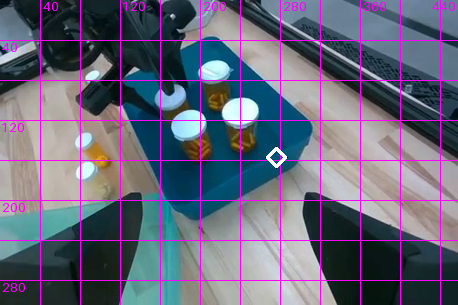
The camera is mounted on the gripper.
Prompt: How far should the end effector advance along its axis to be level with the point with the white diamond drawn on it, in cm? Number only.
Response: 19

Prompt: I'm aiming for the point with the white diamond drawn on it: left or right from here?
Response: right

